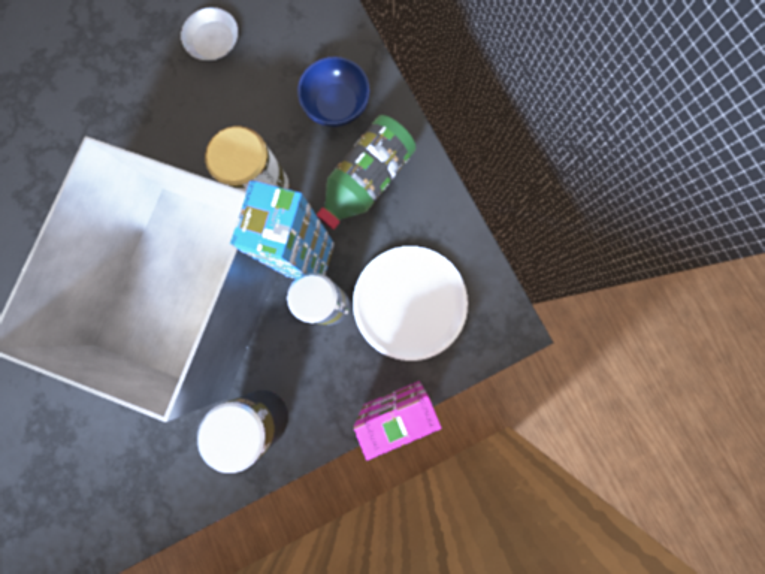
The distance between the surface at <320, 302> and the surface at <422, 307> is 18 cm.
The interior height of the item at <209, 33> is 1 cm.
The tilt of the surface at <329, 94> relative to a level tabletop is 1°.
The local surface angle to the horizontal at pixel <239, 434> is 0°.
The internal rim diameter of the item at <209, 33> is 8 cm.
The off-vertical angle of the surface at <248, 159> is 90°.
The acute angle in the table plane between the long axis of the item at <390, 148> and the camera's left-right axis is 52°.
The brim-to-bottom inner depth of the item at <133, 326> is 15 cm.
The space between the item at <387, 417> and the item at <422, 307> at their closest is 3 cm.
